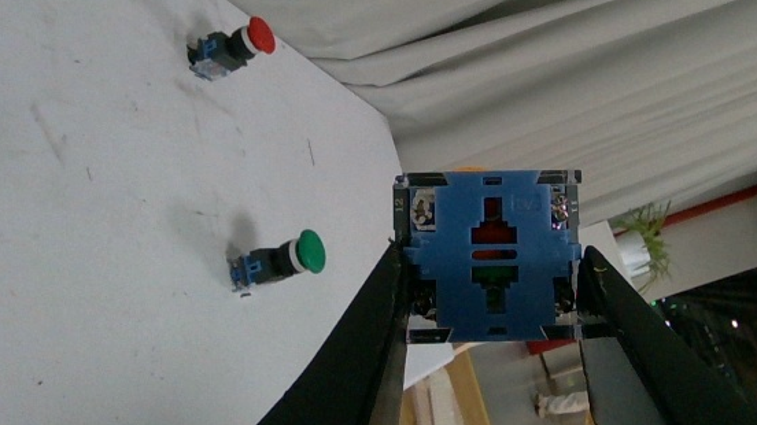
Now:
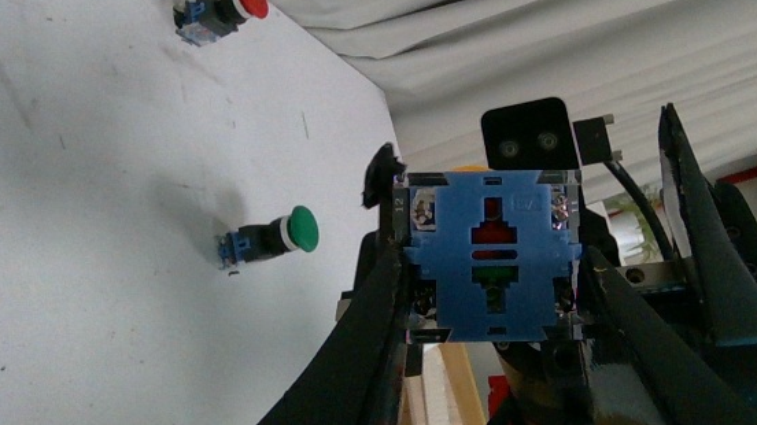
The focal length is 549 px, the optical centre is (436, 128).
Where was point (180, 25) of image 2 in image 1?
[193, 61]
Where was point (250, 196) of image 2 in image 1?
[260, 221]
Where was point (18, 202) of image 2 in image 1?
[51, 230]
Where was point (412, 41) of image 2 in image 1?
[413, 69]
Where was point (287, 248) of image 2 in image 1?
[296, 270]
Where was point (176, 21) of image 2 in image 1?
[189, 57]
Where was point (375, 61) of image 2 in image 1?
[377, 88]
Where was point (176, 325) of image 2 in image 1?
[192, 344]
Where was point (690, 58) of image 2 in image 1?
[686, 78]
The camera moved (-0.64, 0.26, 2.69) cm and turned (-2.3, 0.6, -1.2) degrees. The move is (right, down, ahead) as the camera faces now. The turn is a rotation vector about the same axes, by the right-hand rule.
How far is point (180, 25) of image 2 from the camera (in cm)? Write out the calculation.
In image 1: (193, 61)
Lens distortion: small
Without the rotation = (193, 61) rotated by (2.3, -0.6, 1.2) degrees = (186, 33)
Disparity in y = 33 - 25 = 8 px, too small to triangulate
Estimated depth ≈ 48.4 cm
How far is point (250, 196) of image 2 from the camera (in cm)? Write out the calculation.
In image 1: (260, 221)
Lens distortion: small
Without the rotation = (260, 221) rotated by (2.3, -0.6, 1.2) degrees = (253, 195)
Disparity in x = 253 - 250 = 3 px, too small to triangulate
Estimated depth ≈ 50.6 cm
